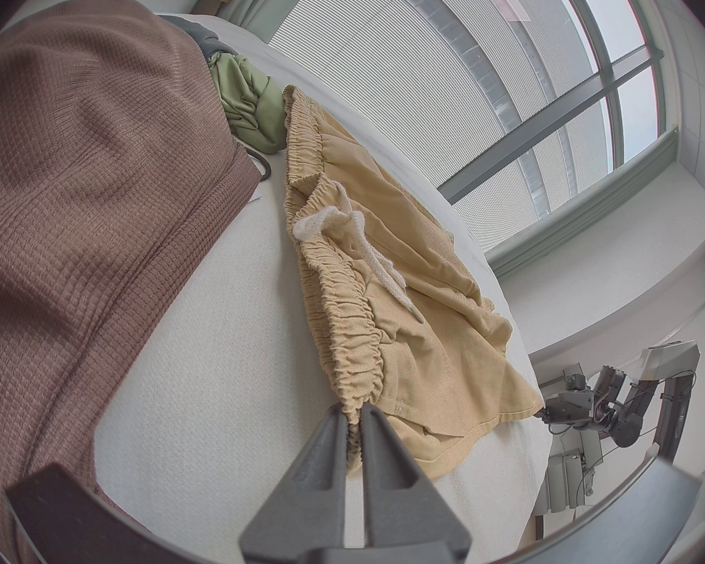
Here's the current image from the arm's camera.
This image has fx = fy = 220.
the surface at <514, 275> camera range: 70.2 inches
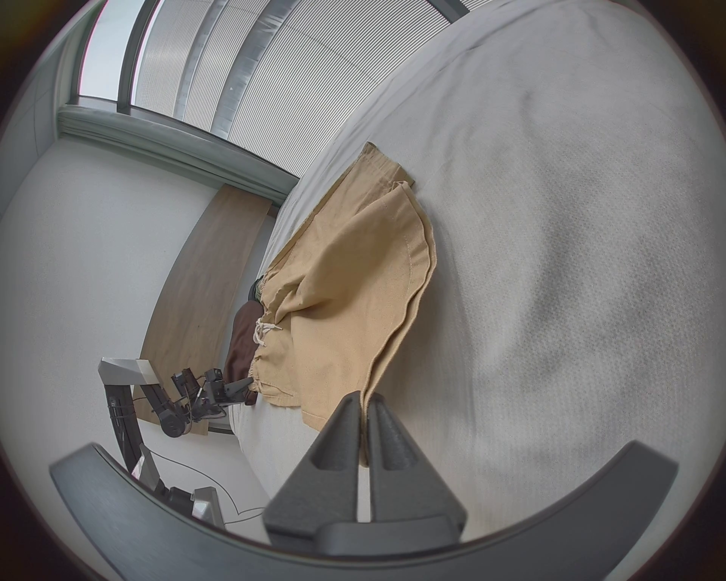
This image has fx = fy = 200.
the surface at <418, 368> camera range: 5.2 inches
